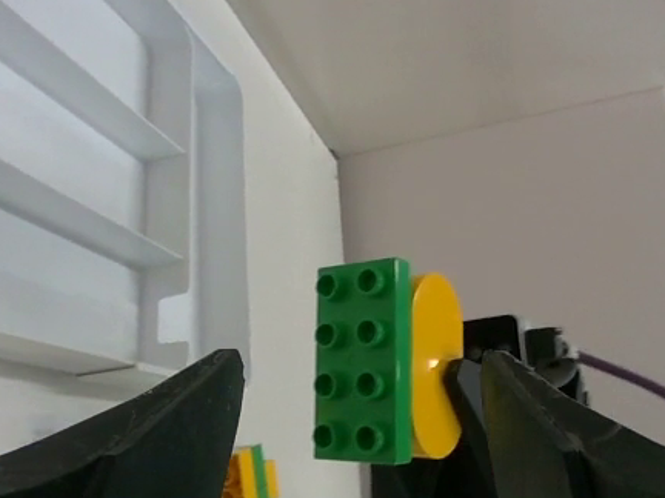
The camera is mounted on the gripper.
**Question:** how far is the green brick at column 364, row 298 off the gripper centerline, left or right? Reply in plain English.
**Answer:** I'd say 0.3cm to the left.

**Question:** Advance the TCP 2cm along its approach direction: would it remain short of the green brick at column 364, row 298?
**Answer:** Yes.

